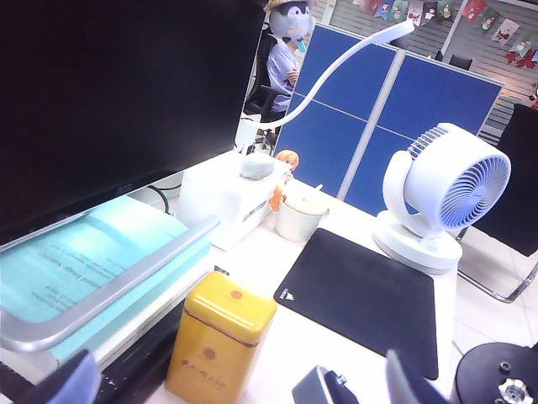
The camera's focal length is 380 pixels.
How far does the hand need to go straight ahead to be even with the yellow tin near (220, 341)?
197 mm
lateral offset of the yellow tin from the gripper fingers?
47 mm left
